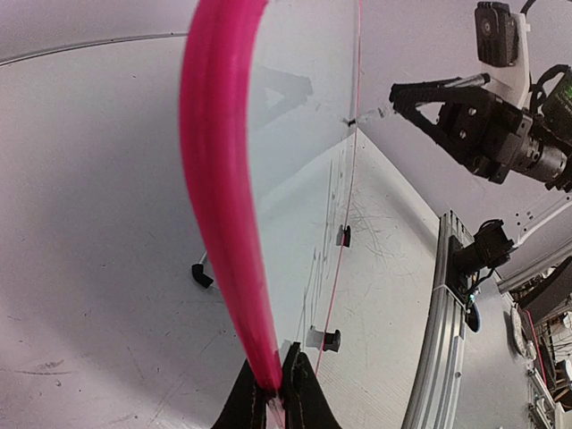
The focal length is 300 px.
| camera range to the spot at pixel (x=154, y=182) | 31.5 centimeters |
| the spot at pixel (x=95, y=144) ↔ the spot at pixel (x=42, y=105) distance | 9.5 centimeters |
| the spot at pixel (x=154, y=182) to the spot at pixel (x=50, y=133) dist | 13.8 centimeters |
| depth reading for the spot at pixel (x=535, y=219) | 44.0 centimeters |
